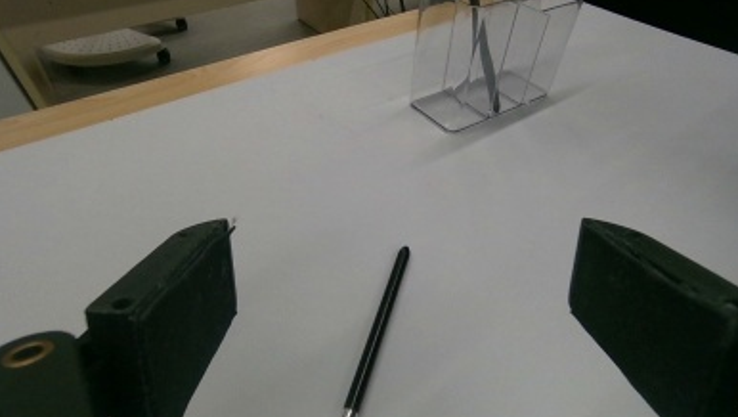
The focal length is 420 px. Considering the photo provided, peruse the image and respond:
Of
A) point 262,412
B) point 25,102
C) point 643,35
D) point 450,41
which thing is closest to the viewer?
point 262,412

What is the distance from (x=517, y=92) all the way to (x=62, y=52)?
5.913 feet

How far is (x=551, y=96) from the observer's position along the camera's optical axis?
39.4 cm

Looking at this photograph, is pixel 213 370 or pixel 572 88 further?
pixel 572 88

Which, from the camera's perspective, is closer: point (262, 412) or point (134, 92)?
point (262, 412)

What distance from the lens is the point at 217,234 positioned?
0.287 feet

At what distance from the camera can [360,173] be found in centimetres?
30.9

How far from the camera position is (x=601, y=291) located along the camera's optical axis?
0.087 meters

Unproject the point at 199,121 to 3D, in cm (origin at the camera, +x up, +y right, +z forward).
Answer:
(7.5, -14.5, 35.3)

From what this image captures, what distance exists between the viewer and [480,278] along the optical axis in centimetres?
24.3

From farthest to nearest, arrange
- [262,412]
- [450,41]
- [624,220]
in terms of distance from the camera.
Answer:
[450,41], [624,220], [262,412]

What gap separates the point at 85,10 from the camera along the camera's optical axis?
114.2cm

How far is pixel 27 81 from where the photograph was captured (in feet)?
3.709

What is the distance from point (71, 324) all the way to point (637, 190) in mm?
369

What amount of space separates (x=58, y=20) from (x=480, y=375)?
1.417 m

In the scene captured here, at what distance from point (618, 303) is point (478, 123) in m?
0.295

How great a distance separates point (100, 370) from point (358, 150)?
0.278 meters

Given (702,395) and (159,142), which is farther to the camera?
(159,142)

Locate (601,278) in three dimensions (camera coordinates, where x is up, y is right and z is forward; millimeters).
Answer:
(-15, 48, 87)

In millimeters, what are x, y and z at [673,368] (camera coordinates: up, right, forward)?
(-27, 51, 70)

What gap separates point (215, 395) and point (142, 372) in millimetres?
147

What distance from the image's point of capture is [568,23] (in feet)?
1.134

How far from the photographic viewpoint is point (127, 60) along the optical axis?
1.594 metres
